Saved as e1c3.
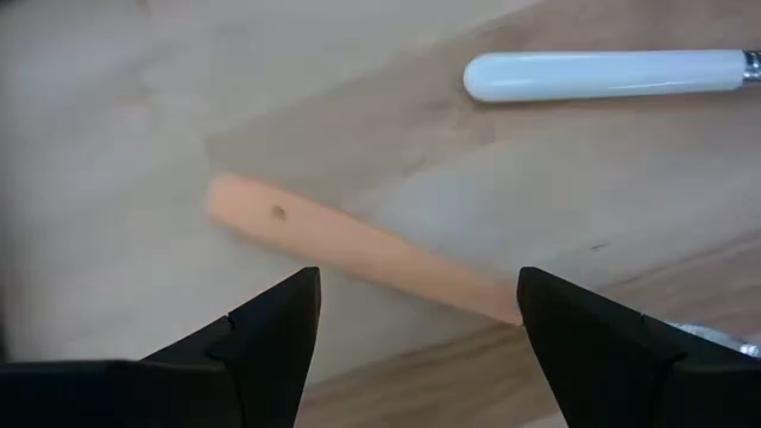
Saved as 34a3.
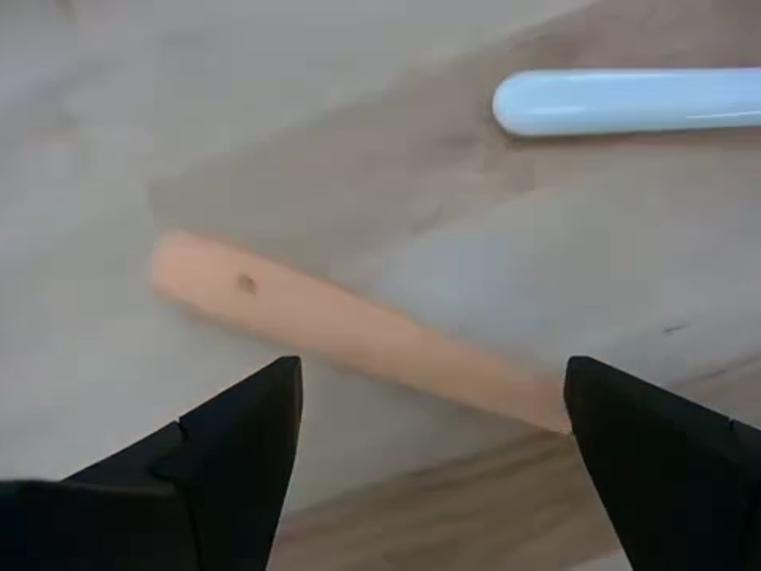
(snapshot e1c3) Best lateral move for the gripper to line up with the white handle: right.
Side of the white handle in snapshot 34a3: right.
